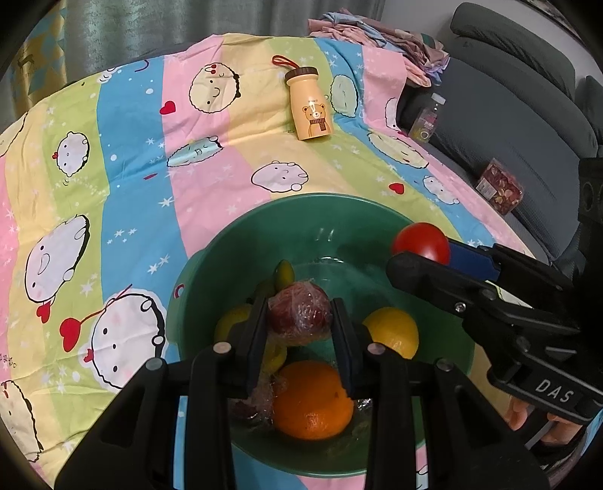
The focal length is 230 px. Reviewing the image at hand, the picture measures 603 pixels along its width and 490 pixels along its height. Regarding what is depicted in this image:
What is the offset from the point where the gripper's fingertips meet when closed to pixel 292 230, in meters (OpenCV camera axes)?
(-0.008, -0.049, 0.075)

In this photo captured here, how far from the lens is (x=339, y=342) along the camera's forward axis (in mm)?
87

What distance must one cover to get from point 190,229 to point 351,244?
0.588 ft

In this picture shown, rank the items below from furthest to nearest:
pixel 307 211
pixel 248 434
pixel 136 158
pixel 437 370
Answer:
pixel 136 158 → pixel 307 211 → pixel 248 434 → pixel 437 370

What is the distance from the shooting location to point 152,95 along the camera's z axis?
0.854 feet

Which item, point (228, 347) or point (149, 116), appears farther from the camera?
point (149, 116)

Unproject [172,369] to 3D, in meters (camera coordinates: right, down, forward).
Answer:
(-0.048, 0.045, 0.066)

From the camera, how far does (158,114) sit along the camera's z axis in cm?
27.7

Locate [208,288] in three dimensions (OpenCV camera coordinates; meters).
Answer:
(-0.067, 0.030, 0.153)

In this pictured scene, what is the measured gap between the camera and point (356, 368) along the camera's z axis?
0.071 metres

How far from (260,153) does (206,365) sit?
0.351 metres

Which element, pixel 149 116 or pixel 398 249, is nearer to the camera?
pixel 398 249

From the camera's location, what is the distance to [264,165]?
333 mm

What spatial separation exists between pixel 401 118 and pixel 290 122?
0.441m

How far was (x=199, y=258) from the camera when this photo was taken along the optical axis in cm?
14.7

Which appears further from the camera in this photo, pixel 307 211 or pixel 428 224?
pixel 307 211

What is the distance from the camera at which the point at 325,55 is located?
387 millimetres

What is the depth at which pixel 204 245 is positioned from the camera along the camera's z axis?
0.776 feet

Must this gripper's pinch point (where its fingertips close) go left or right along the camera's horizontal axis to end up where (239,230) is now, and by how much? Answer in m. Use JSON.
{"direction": "left", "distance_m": 0.047}

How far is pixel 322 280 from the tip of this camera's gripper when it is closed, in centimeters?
10.0

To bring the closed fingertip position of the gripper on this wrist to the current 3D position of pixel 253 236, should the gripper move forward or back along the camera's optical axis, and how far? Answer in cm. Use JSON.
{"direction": "forward", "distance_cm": 5.3}

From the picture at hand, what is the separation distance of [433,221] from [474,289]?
0.915ft

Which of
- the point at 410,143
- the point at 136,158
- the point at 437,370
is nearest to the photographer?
the point at 437,370

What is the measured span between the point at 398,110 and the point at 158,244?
2.399ft

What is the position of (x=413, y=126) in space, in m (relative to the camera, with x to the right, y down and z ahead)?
(0.326, -0.352, 0.555)

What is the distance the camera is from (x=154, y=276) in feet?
0.683

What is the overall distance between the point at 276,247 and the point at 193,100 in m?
0.298
